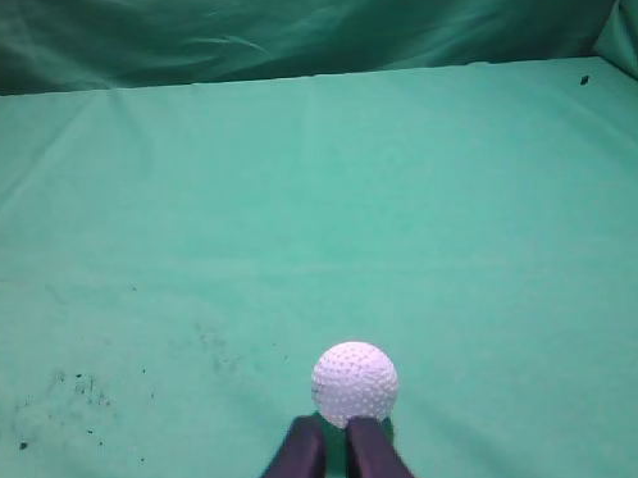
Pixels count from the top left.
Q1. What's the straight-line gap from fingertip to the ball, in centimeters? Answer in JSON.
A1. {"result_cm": 15.3}

